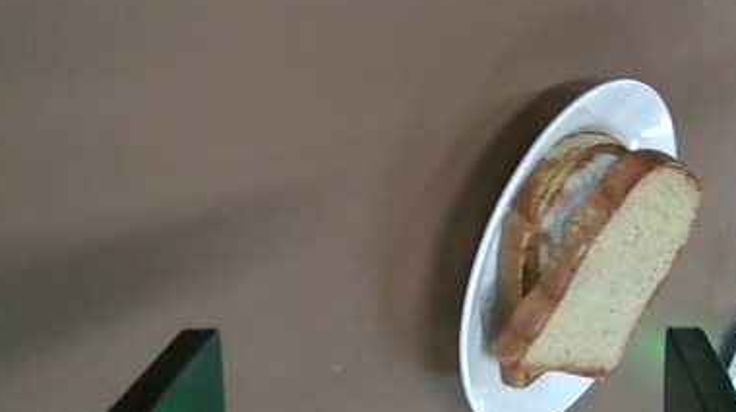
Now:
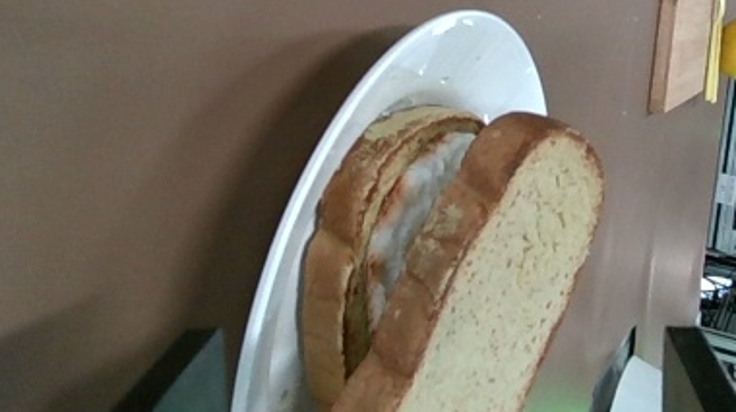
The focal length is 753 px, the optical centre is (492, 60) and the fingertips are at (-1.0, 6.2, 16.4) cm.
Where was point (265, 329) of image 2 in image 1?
[483, 265]
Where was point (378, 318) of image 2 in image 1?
[543, 265]
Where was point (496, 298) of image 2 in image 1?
[615, 263]
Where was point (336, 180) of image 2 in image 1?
[524, 183]
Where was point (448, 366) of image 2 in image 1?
[582, 299]
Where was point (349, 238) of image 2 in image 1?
[529, 218]
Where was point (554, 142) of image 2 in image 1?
[660, 172]
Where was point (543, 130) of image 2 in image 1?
[651, 165]
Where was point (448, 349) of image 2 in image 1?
[582, 289]
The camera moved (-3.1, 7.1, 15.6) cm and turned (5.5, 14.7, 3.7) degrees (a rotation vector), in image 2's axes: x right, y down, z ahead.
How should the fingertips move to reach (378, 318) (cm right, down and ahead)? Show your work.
In image 1: (543, 265)
Lens distortion: small
Corrected for the turn = (543, 265) rotated by (-5.5, -14.7, -3.7) degrees = (363, 351)
Shift in y = 351 - 318 = 33 px
Pixels from centre = 351 - 60 = 291 px
Depth = (focal length * move down - pixels from centre * move ahead) / shift = (753 * 7.1 - 291 * 15.6) / 33 = (5346.3 - 4539.6) / 33 = 806.7 / 33 = 24.4 cm
Right of the camera = (x - centre x) * depth / focal length = (378 - 492) * 24.4 / 753 = -3.7 cm
Down from the camera = (y - centre y) * depth / focal length = (318 - 60) * 24.4 / 753 = 8.4 cm
Offset = (right, down, depth) - fingertips = (-3.7, 8.4, 24.4) - (-1.0, 6.2, 16.4) = (-2.7, 2.2, 8.0) cm
Would the fingertips close on that exact spot? no
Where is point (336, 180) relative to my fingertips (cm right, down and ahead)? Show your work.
In image 1: (524, 183)
Lens distortion: small
Corrected for the turn = (524, 183) rotated by (-5.5, -14.7, -3.7) degrees = (338, 266)
Shift in y = 266 - 180 = 86 px
Pixels from centre = 266 - 60 = 206 px
Depth = (focal length * move down - pixels from centre * move ahead) / shift = (753 * 7.1 - 206 * 15.6) / 86 = (5346.3 - 3213.6) / 86 = 2132.7 / 86 = 24.8 cm
Right of the camera = (x - centre x) * depth / focal length = (336 - 492) * 24.8 / 753 = -5.1 cm
Down from the camera = (y - centre y) * depth / focal length = (180 - 60) * 24.8 / 753 = 4.0 cm
Offset = (right, down, depth) - fingertips = (-5.1, 4.0, 24.8) - (-1.0, 6.2, 16.4) = (-4.1, -2.2, 8.4) cm
Would the fingertips close on that exact spot? no
